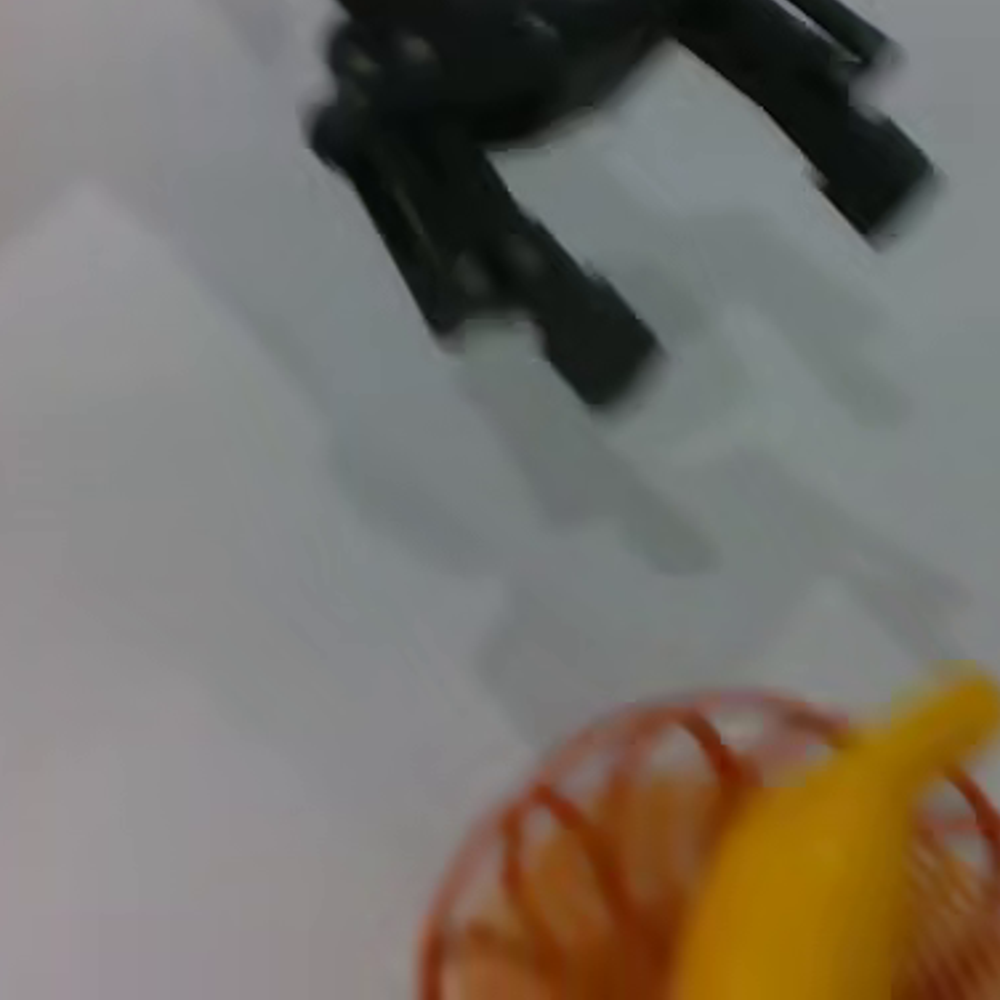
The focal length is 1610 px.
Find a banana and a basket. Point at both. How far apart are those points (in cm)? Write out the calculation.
Banana: at (815, 871), depth ≈ 26.4 cm
Basket: at (527, 871), depth ≈ 28.5 cm
Gap across the image ≈ 4.8 cm
Depth gap = 28.5 − 26.4 = 2.1 cm
Total distance = √(gap across the image² + depth gap²) = √(4.8² + 2.1²) = 5.2 cm
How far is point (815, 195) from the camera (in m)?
0.432
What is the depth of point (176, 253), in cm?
40.5
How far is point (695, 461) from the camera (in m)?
0.376
